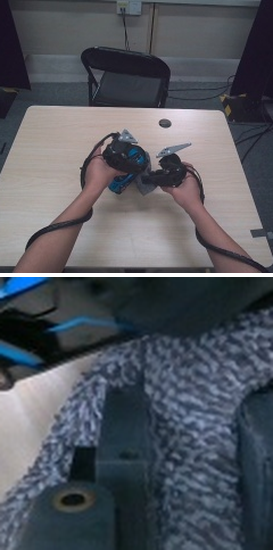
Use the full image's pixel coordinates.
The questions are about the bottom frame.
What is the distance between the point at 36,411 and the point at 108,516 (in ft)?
0.455

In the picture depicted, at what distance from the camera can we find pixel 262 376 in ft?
0.308

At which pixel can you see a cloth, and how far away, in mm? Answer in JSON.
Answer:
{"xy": [192, 462], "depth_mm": 91}

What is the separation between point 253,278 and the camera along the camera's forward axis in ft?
0.203

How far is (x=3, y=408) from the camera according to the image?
0.676 feet

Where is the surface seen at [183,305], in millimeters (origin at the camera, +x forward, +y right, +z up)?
(68, 6, 15)

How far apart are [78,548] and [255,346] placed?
0.051 metres

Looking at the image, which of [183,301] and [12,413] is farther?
[12,413]

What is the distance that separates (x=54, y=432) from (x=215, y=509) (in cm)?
3.7

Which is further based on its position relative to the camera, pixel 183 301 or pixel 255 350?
pixel 255 350

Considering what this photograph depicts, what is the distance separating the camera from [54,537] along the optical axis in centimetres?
6.4

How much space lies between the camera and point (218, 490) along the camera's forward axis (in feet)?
0.292

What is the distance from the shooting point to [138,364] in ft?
0.330

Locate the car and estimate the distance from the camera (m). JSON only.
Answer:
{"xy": [21, 331], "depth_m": 0.125}

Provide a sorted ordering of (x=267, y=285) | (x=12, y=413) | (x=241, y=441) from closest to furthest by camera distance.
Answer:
(x=267, y=285)
(x=241, y=441)
(x=12, y=413)

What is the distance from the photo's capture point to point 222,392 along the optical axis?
93 millimetres

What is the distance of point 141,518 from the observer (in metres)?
0.076

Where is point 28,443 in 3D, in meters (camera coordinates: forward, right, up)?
(0.195, -0.041, -0.011)
